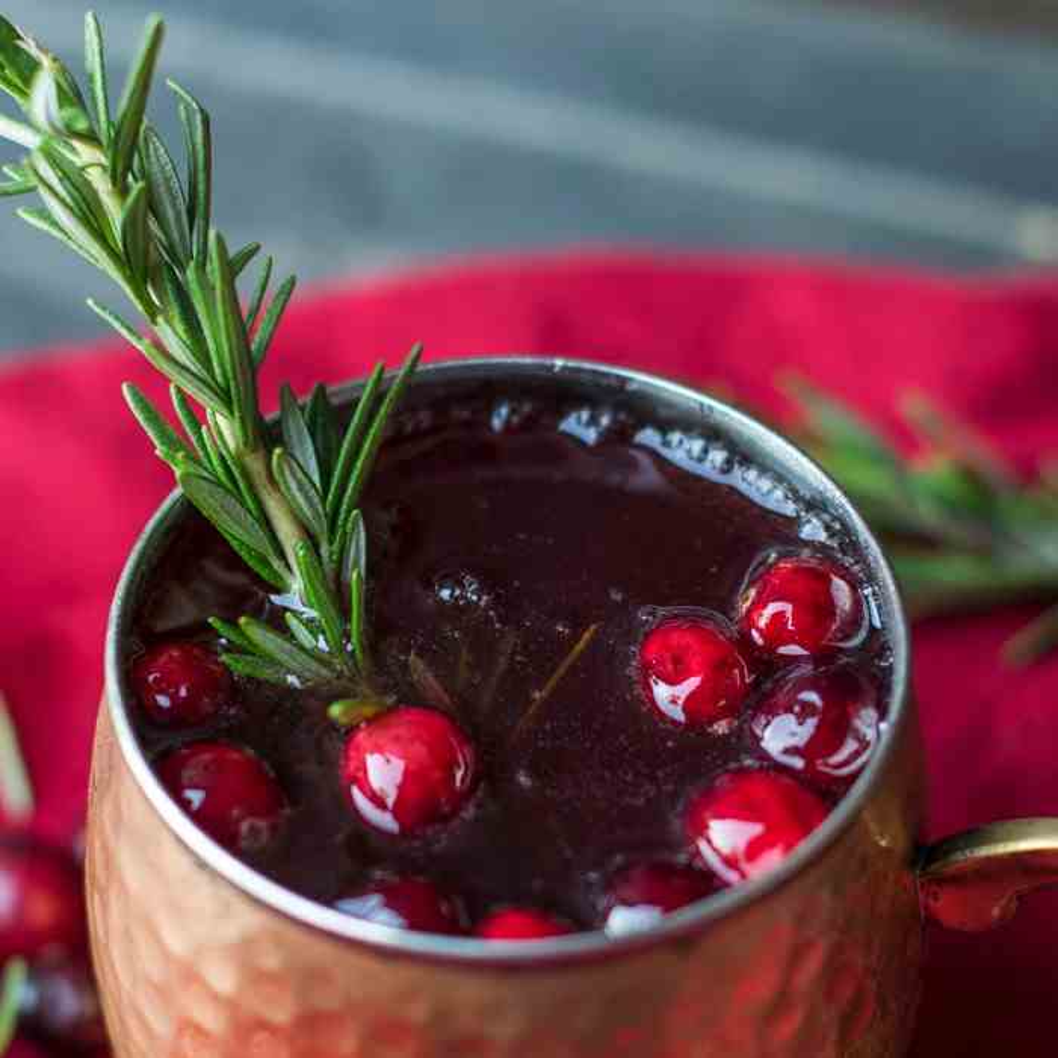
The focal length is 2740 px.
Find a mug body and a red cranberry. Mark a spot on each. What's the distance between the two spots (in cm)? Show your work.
Mug body: pixel (511, 993), depth ≈ 27.9 cm
Red cranberry: pixel (750, 822), depth ≈ 29.4 cm
Difference in the image plane ≈ 3.0 cm
Depth difference = 29.4 − 27.9 = 1.5 cm
Straight-line distance = √(difference in the image plane² + depth difference²) = √(3.0² + 1.5²) = 3.4 cm
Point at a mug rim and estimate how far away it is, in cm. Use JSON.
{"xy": [570, 942], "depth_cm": 27.7}
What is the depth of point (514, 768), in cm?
30.7
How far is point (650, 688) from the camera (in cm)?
31.6
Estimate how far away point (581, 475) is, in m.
0.350
